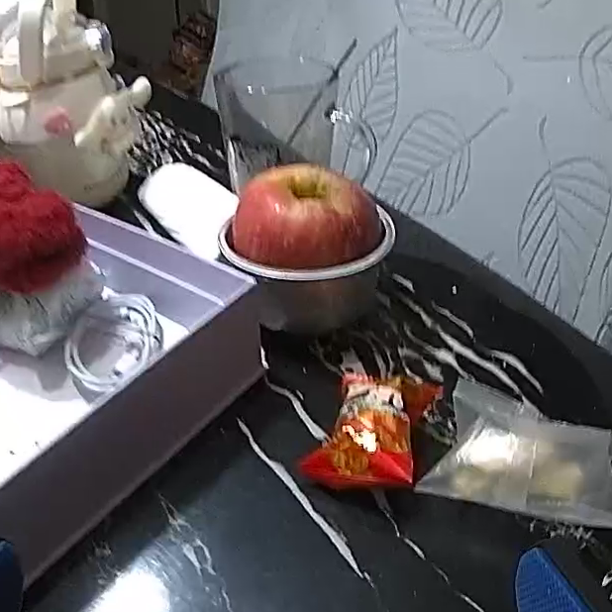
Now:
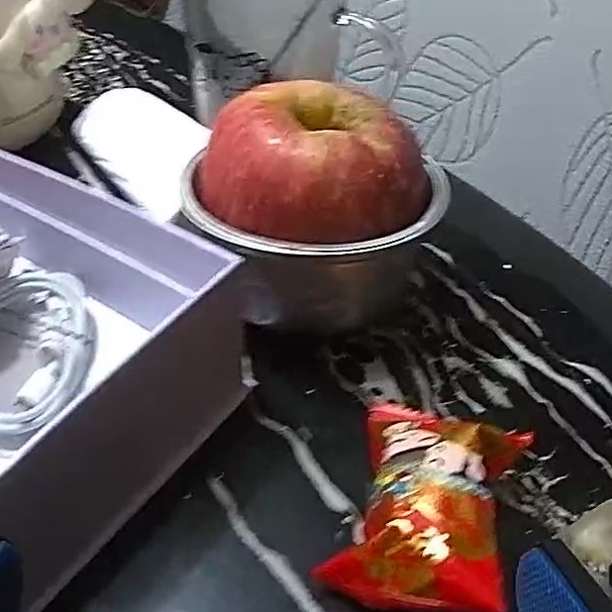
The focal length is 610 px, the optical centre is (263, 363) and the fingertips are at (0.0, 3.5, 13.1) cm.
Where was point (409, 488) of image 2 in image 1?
[355, 411]
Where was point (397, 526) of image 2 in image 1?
[346, 431]
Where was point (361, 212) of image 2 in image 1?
[331, 252]
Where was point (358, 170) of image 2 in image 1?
[328, 226]
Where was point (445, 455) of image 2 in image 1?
[379, 392]
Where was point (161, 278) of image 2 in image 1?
[203, 294]
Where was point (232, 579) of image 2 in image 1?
[249, 477]
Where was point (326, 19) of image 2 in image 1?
[322, 114]
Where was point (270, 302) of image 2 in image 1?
[278, 312]
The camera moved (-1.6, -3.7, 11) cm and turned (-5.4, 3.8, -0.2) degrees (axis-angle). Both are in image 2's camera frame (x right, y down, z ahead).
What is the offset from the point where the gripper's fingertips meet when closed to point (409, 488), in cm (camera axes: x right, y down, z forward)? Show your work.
Same point in image 1: (355, 411)
Lens distortion: small
Without the rotation = (355, 411) rotated by (5.4, -3.8, 0.2) degrees = (314, 353)
Parallax in y = 353 - 488 = -135 px
Pixels from centre = 353 - 363 = -10 px
Depth = (focal length * move down - pixels from centre * move ahead) / parallax = (610 * (-3.7) - (-10) * 11) / (-135) = (-2257 - (-110)) / (-135) = -2147 / (-135) = 15.9 cm
Right of the camera ≈ 4.0 cm
Down from the camera ≈ 3.4 cm
From the fingertips = (right, down, depth) - fingertips = (4.0, 3.4, 15.9) - (0.0, 3.5, 13.1) = (4.0, -0.1, 2.8) cm
Between the fingers? no
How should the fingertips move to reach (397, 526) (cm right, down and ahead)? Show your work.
Same point in image 1: (346, 431)
Lens distortion: small
Without the rotation = (346, 431) rotated by (5.4, -3.8, 0.2) degrees = (305, 373)
Parallax in y = 373 - 526 = -153 px
Pixels from centre = 373 - 363 = 10 px
Depth = (focal length * move down - pixels from centre * move ahead) / parallax = (610 * (-3.7) - 10 * 11) / (-153) = (-2257 - 110) / (-153) = -2367 / (-153) = 15.5 cm
Right of the camera ≈ 3.6 cm
Down from the camera ≈ 4.3 cm
From the fingertips = (right, down, depth) - fingertips = (3.6, 4.3, 15.5) - (0.0, 3.5, 13.1) = (3.6, 0.8, 2.4) cm
Between the fingers? no
